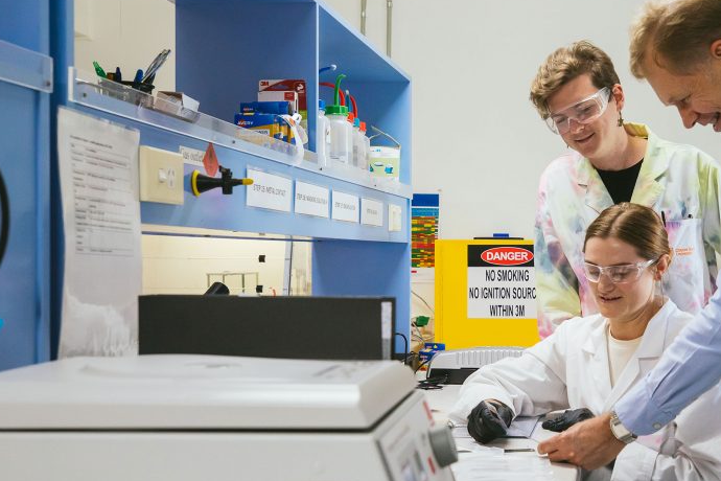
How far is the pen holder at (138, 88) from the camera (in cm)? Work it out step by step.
Edge pixels: (118, 83), (153, 91)
True size ≈ 5.9 cm
Size in the image = √((153 − 118)² + (91 − 83)²) = 36 px
Focal length ≈ 840 px
Distance = focal length × true size / size in the image = 840 × 5.9 / 36 = 137.7 cm
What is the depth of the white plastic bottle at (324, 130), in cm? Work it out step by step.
Edge pixels: (321, 100), (323, 169)
True size ≈ 17.5 cm
Size in the image = √((323 − 321)² + (169 − 100)²) = 69 px
Distance = focal length × true size / size in the image = 840 × 17.5 / 69 = 213.0 cm
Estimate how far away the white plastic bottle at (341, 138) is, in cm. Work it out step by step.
Edge pixels: (339, 105), (342, 162)
True size ≈ 15.9 cm
Size in the image = √((342 − 339)² + (162 − 105)²) = 57 px
Distance = focal length × true size / size in the image = 840 × 15.9 / 57 = 234.3 cm
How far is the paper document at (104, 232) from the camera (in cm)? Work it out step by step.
Edge pixels: (97, 117), (98, 355)
True size ≈ 32.0 cm
Size in the image = √((98 − 97)² + (355 − 117)²) = 238 px
Distance = focal length × true size / size in the image = 840 × 32.0 / 238 = 112.9 cm
